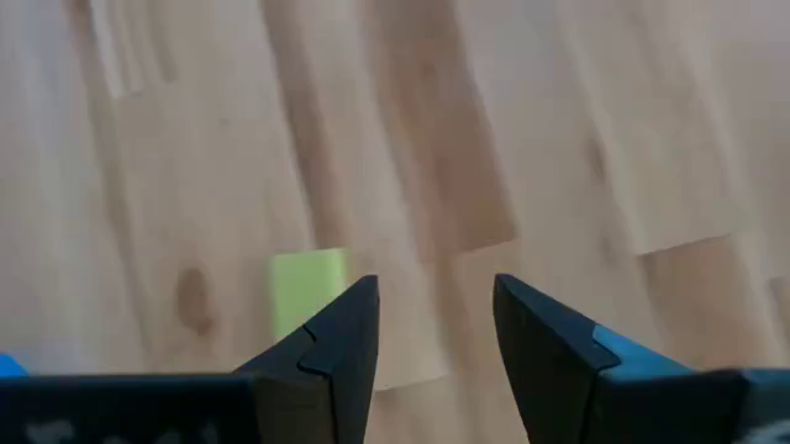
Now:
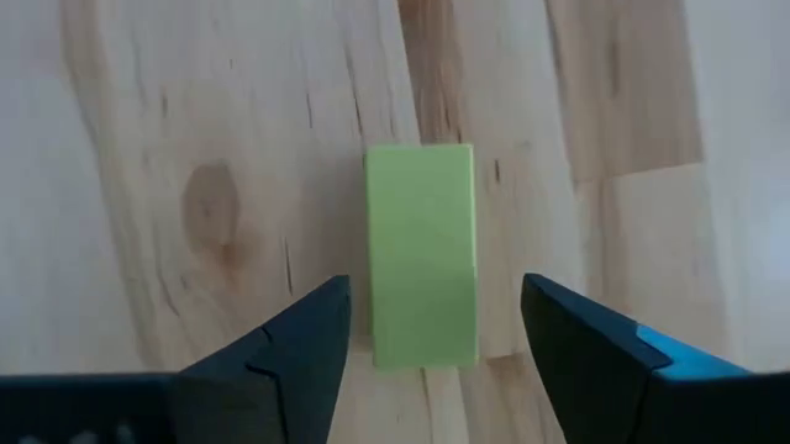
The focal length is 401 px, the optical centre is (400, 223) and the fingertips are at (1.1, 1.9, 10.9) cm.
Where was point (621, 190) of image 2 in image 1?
[456, 266]
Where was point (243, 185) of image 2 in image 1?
[210, 283]
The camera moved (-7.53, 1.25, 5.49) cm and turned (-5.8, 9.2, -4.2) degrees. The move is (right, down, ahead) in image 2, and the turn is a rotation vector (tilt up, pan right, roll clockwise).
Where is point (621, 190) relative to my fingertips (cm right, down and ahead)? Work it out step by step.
Same point in image 1: (456, 266)
Lens distortion: small
Without the rotation = (456, 266) rotated by (5.8, -9.2, 4.2) degrees = (389, 227)
Disparity in x = 389 - 621 = -232 px
Pixels from centre = 389 - 400 = -11 px
Depth = (focal length * move right - pixels from centre * move ahead) / disparity = (401 * (-7.53) - (-11) * 5.49) / (-232) = (-3019.53 - (-60.39)) / (-232) = -2959.14 / (-232) = 12.8 cm
Right of the camera = (x - centre x) * depth / focal length = (621 - 400) * 12.8 / 401 = 7.1 cm
Down from the camera = (y - centre y) * depth / focal length = (190 - 223) * 12.8 / 401 = -1.1 cm
From the fingertips = (right, down, depth) - fingertips = (7.1, -1.1, 12.8) - (1.1, 1.9, 10.9) = (6.0, -3.0, 1.9) cm
If I closed now, would that point be between the fingertips? no
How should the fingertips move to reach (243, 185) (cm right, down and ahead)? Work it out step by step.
Same point in image 1: (210, 283)
Lens distortion: small
Without the rotation = (210, 283) rotated by (5.8, -9.2, 4.2) degrees = (123, 228)
Disparity in x = 123 - 243 = -120 px
Pixels from centre = 123 - 400 = -277 px
Depth = (focal length * move right - pixels from centre * move ahead) / disparity = (401 * (-7.53) - (-277) * 5.49) / (-120) = (-3019.53 - (-1520.73)) / (-120) = -1498.8 / (-120) = 12.5 cm
Right of the camera = (x - centre x) * depth / focal length = (243 - 400) * 12.5 / 401 = -4.9 cm
Down from the camera = (y - centre y) * depth / focal length = (185 - 223) * 12.5 / 401 = -1.2 cm
From the fingertips = (right, down, depth) - fingertips = (-4.9, -1.2, 12.5) - (1.1, 1.9, 10.9) = (-6.0, -3.1, 1.6) cm
If I closed now, would that point be between the fingertips? no
